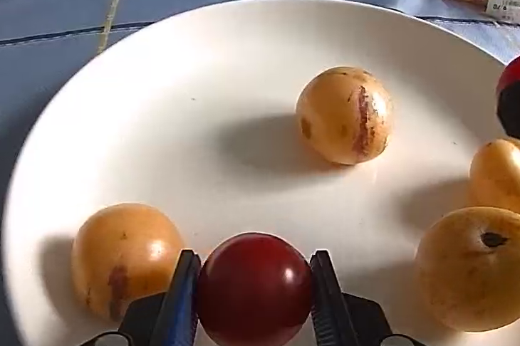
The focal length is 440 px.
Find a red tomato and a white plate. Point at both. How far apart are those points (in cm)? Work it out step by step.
Red tomato: at (255, 289), depth ≈ 10.3 cm
White plate: at (180, 122), depth ≈ 20.7 cm
Gap in the image plane ≈ 6.0 cm
Depth gap = 20.7 - 10.3 = 10.4 cm
Distance = √(gap in the image plane² + depth gap²) = √(6.0² + 10.4²) = 12.0 cm
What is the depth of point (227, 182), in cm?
18.6
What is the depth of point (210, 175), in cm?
18.8
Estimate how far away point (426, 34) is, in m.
0.236
